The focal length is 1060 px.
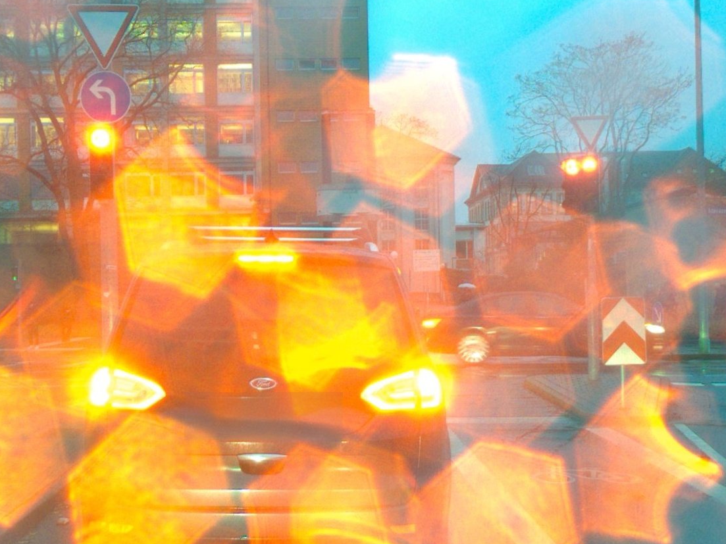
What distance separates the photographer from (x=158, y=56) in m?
12.6

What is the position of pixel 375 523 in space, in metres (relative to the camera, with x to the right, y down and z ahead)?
(0.05, 1.06, 4.69)

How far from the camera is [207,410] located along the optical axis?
183 inches

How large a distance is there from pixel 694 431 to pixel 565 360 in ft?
5.34

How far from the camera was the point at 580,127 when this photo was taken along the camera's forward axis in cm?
1564

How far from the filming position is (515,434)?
12500mm

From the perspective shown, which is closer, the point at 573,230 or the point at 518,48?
the point at 573,230

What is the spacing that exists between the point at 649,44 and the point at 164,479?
12.4 metres

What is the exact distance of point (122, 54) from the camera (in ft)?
41.0

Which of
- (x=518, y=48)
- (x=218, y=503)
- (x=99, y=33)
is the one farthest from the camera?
(x=518, y=48)

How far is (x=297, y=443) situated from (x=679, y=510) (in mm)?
8566

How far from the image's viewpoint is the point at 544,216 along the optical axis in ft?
41.6

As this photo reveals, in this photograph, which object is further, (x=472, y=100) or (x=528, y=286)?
(x=472, y=100)

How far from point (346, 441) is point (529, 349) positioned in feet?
26.9

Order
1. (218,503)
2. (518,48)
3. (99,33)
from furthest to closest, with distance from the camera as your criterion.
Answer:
1. (518,48)
2. (99,33)
3. (218,503)

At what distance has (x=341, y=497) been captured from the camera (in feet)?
15.1

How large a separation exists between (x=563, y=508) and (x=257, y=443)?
8434mm

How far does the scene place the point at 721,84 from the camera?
15.1 metres

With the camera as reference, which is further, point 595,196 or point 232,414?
point 595,196

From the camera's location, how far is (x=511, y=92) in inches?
618

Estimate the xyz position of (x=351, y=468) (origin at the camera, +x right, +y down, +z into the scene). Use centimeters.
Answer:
(-5, 83, 471)

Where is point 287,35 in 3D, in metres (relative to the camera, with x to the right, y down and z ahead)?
(-0.90, -2.72, 12.81)

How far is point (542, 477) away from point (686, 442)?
1.69m
